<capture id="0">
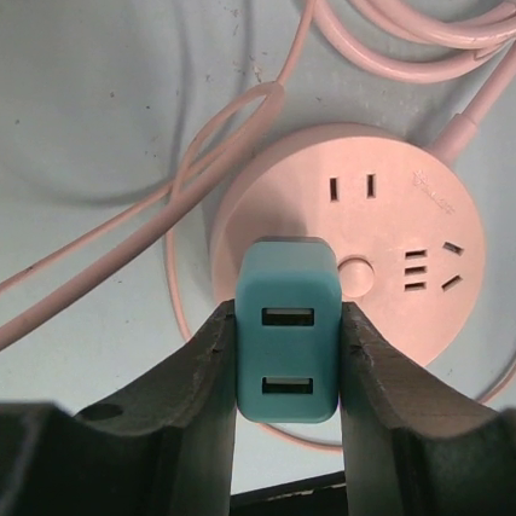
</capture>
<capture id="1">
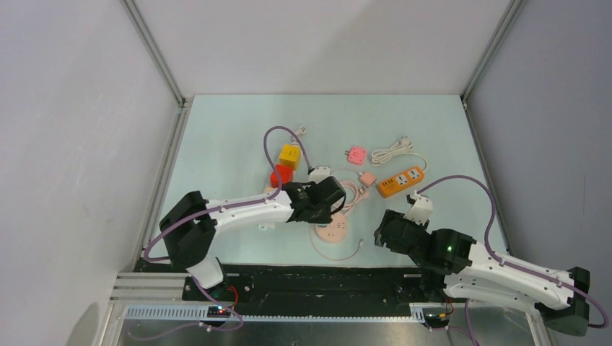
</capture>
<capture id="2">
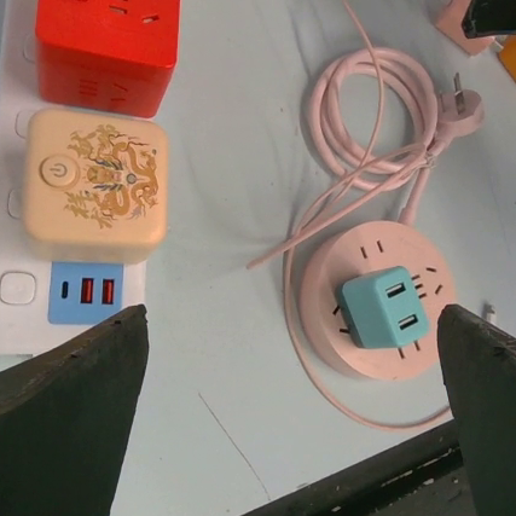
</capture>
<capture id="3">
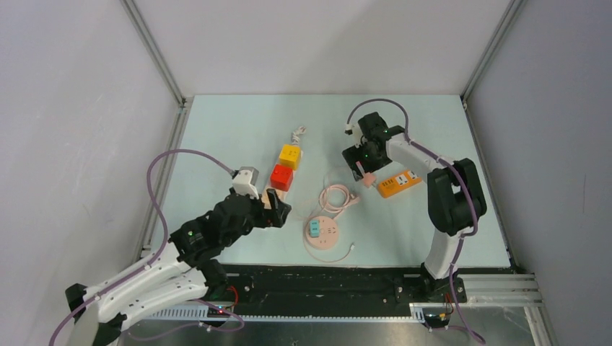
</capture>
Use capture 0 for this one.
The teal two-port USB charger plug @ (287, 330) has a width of 0.024 m.
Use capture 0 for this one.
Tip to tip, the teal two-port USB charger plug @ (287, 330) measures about 0.049 m.
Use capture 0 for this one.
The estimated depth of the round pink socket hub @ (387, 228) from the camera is 0.175 m.
